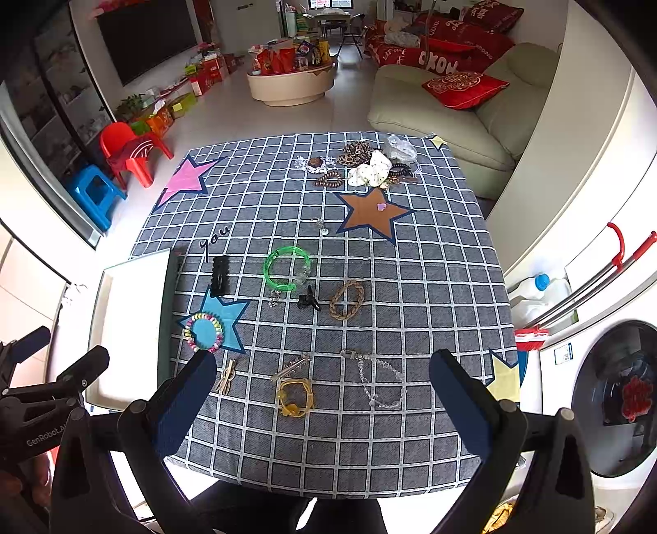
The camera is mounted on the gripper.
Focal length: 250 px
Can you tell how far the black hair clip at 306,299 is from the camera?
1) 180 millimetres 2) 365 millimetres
2

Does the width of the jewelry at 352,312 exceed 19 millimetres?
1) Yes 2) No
1

